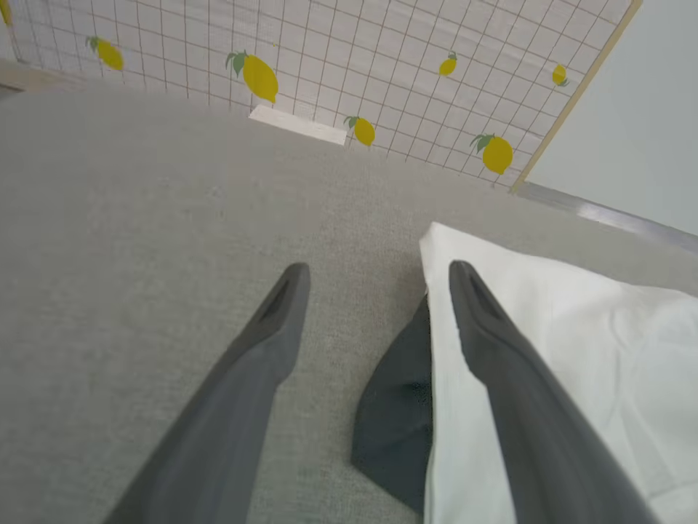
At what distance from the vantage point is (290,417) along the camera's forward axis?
164 mm

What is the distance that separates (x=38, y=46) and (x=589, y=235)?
3.640 ft

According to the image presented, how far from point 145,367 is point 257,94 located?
0.77 m

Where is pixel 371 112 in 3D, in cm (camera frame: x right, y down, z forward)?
(5.0, -34.0, 79.8)

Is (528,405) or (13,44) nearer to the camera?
(528,405)

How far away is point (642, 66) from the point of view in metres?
0.80

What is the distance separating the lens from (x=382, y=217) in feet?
0.94

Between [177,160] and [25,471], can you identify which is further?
[177,160]

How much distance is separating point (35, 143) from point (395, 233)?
0.27 meters

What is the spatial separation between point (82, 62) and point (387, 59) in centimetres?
67.4

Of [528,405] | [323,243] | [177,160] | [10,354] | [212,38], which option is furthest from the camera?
[212,38]

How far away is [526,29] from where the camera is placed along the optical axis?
649mm

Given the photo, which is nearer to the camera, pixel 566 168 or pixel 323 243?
pixel 323 243

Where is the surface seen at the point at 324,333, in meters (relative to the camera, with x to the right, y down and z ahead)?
(-0.013, 0.039, 0.198)

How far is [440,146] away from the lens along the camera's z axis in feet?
2.74

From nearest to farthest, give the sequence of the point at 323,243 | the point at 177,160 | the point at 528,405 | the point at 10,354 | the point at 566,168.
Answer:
1. the point at 528,405
2. the point at 10,354
3. the point at 323,243
4. the point at 177,160
5. the point at 566,168

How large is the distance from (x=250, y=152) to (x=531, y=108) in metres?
0.70

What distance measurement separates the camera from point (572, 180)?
3.401ft

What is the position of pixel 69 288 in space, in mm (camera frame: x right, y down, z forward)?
(-142, 13, 185)

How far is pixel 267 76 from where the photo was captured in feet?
2.52

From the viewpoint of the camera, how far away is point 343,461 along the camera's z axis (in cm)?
15.7

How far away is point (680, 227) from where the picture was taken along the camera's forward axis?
1111 millimetres

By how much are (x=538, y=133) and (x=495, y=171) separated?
4.93 inches
